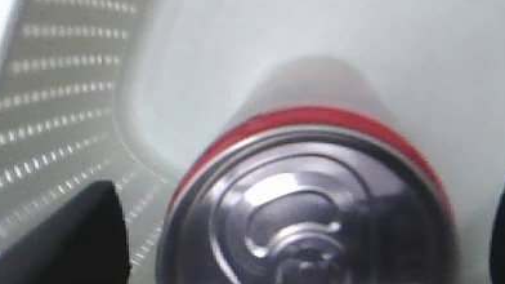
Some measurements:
1. How far apart are the fingertips and the can?
[A] 3.6 centimeters [B] 1.8 centimeters
B
